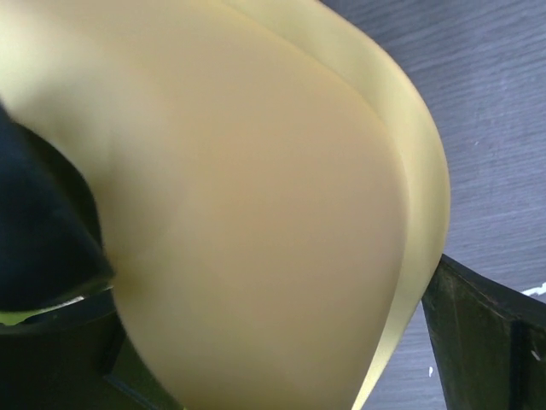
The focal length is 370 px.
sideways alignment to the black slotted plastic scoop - 4.4 centimetres left
